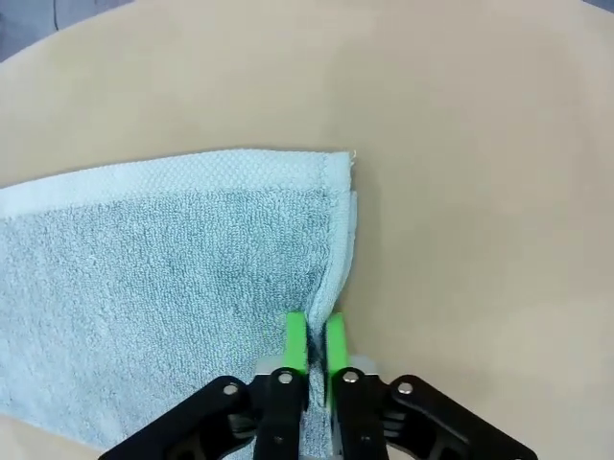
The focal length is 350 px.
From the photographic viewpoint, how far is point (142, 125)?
0.144 meters

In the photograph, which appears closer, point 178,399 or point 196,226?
point 196,226

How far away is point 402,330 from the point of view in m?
0.154

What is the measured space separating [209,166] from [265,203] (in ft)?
0.097

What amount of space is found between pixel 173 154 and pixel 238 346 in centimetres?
9.4

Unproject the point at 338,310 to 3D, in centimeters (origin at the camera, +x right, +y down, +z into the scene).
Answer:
(1.3, 3.3, 15.4)

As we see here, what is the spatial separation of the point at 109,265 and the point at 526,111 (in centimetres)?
21.5

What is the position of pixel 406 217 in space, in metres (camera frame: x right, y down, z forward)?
(0.041, -0.009, 0.143)

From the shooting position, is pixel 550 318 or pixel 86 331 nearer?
pixel 550 318

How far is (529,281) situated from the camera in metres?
0.144

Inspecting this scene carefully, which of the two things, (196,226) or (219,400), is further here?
(196,226)

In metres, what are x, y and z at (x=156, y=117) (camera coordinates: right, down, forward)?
(-0.070, -0.056, 0.143)

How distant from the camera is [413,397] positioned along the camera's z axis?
0.292ft

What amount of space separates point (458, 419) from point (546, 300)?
0.345ft

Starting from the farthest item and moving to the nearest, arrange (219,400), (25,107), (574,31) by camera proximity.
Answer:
1. (25,107)
2. (574,31)
3. (219,400)

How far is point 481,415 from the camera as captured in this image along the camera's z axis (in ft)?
0.529

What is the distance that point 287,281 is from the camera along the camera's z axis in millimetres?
149

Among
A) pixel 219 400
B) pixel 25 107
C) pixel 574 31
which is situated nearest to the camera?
pixel 219 400

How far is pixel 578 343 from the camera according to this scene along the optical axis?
148mm

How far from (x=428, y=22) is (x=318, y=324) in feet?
0.458

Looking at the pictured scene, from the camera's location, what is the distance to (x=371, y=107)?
0.444ft

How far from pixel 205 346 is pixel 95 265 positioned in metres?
0.073

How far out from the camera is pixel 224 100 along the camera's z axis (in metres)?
0.139
